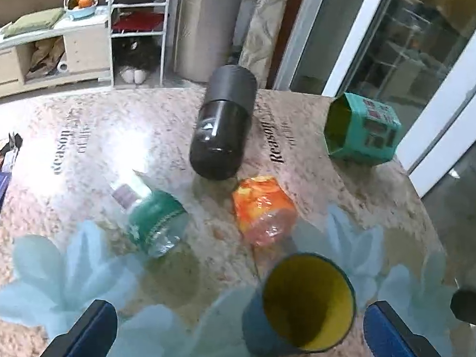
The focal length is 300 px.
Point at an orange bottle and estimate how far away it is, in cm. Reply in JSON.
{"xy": [263, 212], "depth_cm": 29.6}
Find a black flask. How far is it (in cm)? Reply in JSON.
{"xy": [222, 132], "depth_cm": 33.6}
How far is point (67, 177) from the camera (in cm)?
33.5
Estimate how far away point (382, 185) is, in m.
0.45
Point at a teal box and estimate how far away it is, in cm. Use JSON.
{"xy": [362, 130], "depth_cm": 38.3}
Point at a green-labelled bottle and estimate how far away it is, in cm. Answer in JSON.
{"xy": [155, 219], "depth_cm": 26.5}
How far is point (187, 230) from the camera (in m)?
0.33
